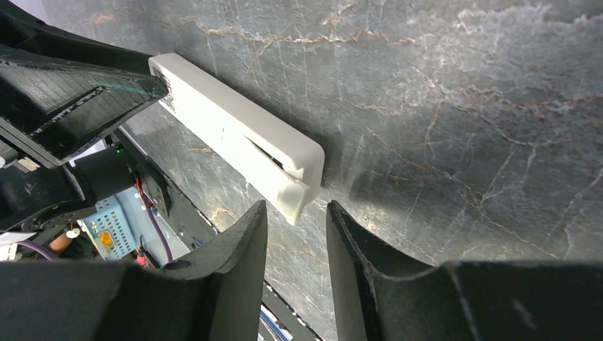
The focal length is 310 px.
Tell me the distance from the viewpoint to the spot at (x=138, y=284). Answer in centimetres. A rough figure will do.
4cm
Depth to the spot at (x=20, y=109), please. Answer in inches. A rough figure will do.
7in
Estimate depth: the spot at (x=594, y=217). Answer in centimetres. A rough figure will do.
8cm
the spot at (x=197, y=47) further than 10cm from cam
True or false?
True
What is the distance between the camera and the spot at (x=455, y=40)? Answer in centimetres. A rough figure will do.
9cm
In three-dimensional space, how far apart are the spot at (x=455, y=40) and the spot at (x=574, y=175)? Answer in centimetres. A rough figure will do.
5cm
